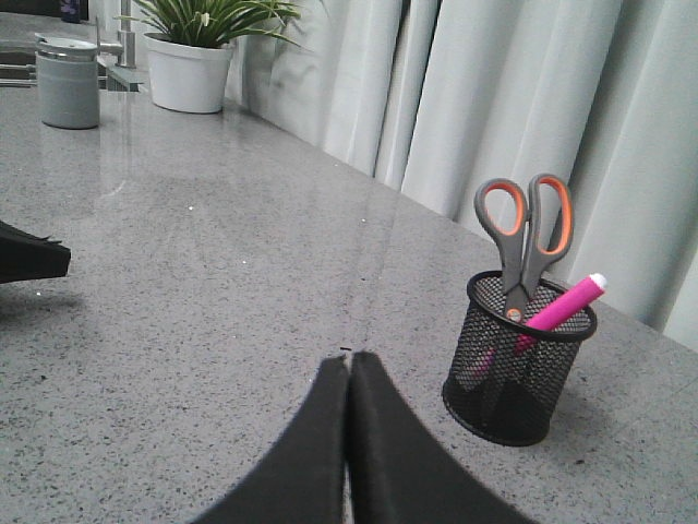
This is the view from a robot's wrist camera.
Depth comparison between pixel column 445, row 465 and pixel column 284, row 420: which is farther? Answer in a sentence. Of pixel column 445, row 465 and pixel column 284, row 420, the more distant from the viewpoint is pixel column 284, row 420.
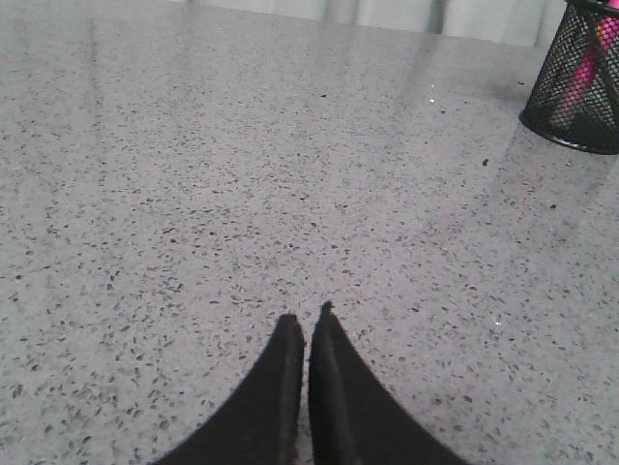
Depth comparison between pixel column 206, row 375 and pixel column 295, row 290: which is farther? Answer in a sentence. Of pixel column 206, row 375 and pixel column 295, row 290, the more distant from the viewpoint is pixel column 295, row 290.
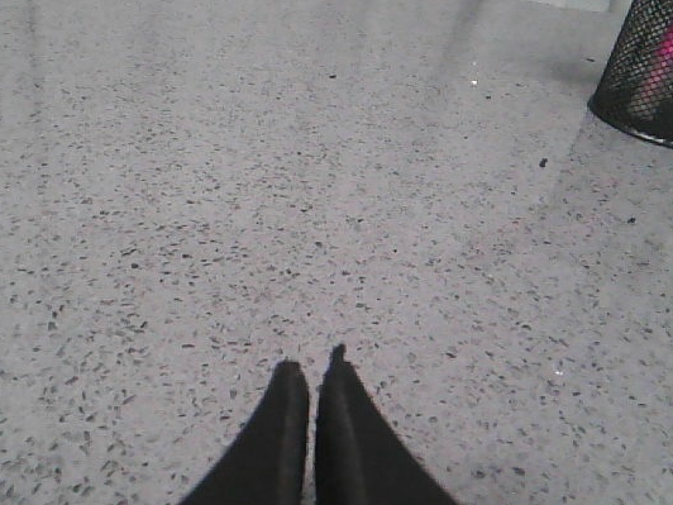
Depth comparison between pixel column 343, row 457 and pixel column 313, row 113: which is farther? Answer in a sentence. Of pixel column 343, row 457 and pixel column 313, row 113, the more distant from the viewpoint is pixel column 313, row 113.
